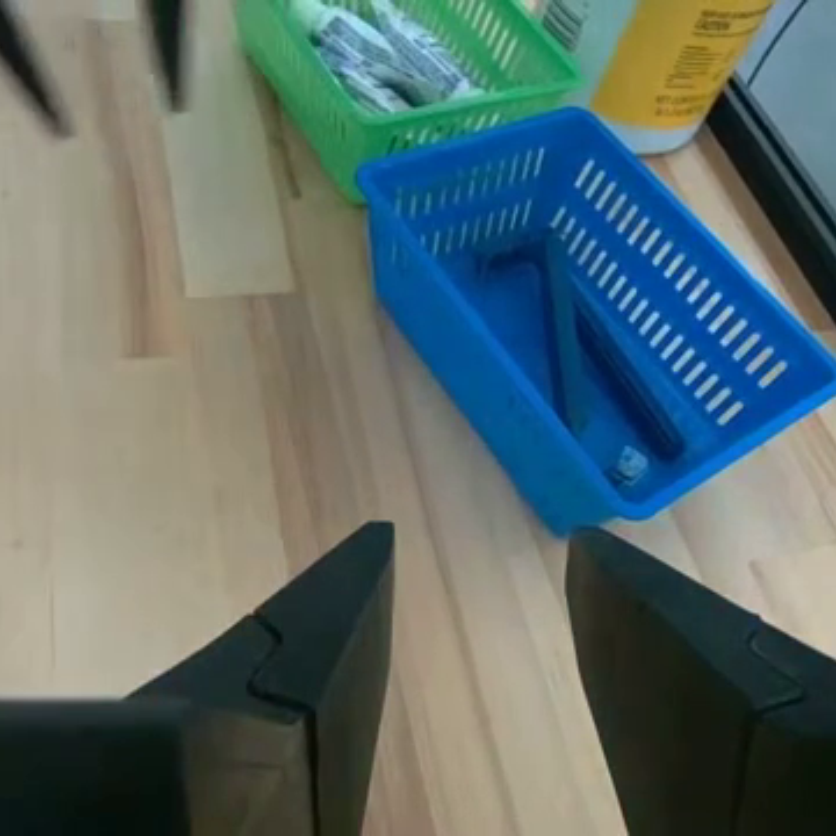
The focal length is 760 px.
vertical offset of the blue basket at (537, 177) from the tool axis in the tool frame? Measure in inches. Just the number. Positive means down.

-1.6

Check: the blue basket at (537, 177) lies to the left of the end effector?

No.

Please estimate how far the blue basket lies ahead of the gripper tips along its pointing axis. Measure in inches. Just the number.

9.3

